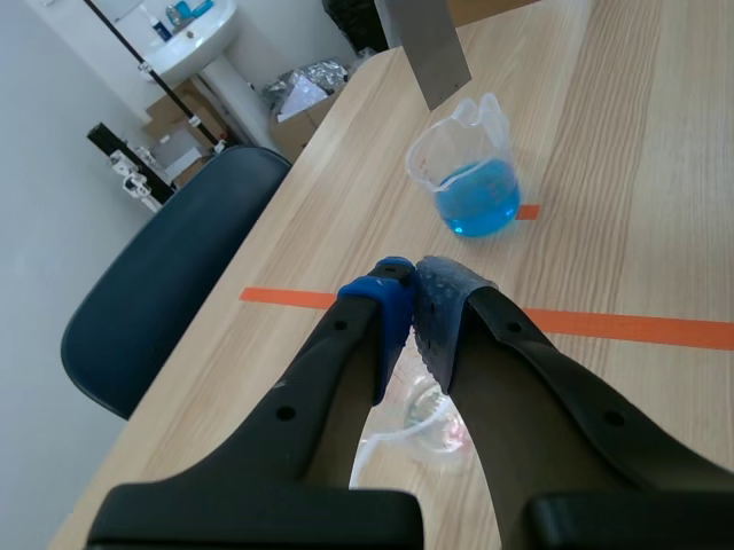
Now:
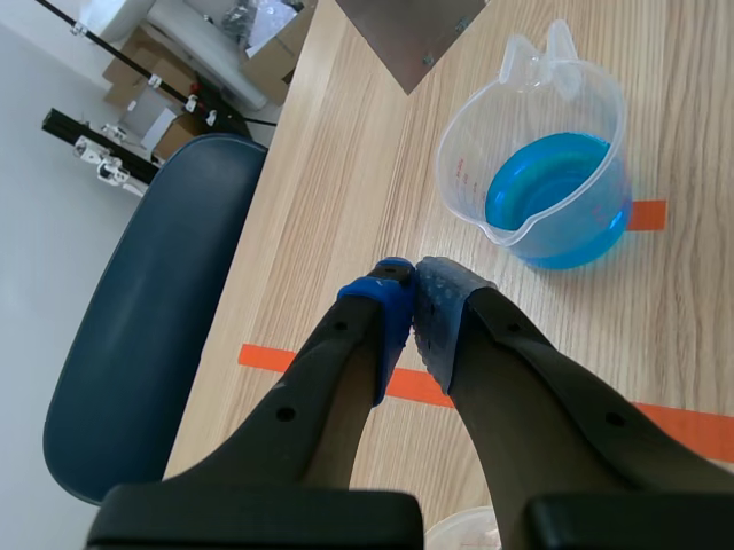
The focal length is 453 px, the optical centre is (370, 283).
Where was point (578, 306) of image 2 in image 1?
[481, 258]
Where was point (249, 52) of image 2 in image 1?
[279, 117]
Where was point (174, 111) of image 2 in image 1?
[201, 152]
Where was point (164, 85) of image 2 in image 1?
[201, 126]
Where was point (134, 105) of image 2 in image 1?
[167, 139]
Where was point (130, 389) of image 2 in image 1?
[143, 314]
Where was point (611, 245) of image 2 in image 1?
[505, 223]
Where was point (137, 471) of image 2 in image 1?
[130, 379]
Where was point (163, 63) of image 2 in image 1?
[203, 111]
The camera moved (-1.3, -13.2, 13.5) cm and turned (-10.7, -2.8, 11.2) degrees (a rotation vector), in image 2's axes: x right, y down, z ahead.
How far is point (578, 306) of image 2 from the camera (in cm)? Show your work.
Match in image 1: (481, 258)
Lens distortion: small
Without the rotation = (481, 258) rotated by (10.7, 2.8, -11.2) degrees = (493, 146)
Disparity in y = 146 - 306 = -160 px
Pixels from centre = 146 - 283 = -137 px
Depth = (focal length * move down - pixels from centre * move ahead) / disparity = (453 * (-13.2) - (-137) * 13.5) / (-160) = (-5979.6 - (-1849.5)) / (-160) = -4130.1 / (-160) = 25.8 cm
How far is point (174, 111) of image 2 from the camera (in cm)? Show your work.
Match in image 1: (201, 152)
Lens distortion: small
Without the rotation = (201, 152) rotated by (10.7, 2.8, -11.2) degrees = (184, 94)
Disparity in y = 94 - 111 = -17 px
Pixels from centre = 94 - 283 = -189 px
Depth = (focal length * move down - pixels from centre * move ahead) / disparity = (453 * (-13.2) - (-189) * 13.5) / (-17) = (-5979.6 - (-2551.5)) / (-17) = -3428.1 / (-17) = 201.7 cm
